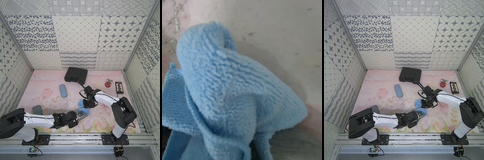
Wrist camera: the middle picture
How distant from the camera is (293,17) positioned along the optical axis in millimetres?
83

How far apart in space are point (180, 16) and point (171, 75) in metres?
0.083

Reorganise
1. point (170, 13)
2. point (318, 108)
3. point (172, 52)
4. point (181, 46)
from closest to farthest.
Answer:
point (181, 46)
point (318, 108)
point (170, 13)
point (172, 52)

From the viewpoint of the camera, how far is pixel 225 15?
0.340 ft

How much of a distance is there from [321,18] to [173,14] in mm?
160

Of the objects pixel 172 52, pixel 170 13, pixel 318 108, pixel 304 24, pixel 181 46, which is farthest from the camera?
pixel 172 52

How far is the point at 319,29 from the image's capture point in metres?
0.080

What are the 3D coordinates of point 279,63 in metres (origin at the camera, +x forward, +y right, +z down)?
(0.101, 0.034, -0.014)

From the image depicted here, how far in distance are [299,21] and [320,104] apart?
0.225ft

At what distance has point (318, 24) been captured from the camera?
7.9 centimetres

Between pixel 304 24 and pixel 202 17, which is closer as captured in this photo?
pixel 304 24

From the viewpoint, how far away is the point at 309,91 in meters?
0.100

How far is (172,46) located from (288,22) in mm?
161

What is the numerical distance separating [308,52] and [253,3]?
59mm

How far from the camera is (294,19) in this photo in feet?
0.273

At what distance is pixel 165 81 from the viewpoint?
0.285ft

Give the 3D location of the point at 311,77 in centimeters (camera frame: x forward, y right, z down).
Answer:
(9.5, 5.8, -0.2)

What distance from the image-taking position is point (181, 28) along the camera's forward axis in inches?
5.32

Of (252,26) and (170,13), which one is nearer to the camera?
(252,26)

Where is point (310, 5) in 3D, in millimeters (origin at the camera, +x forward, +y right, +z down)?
(76, 47, -49)

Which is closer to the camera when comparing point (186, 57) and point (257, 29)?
point (186, 57)

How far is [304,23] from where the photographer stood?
8.2 cm

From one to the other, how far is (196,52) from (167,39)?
0.459 ft
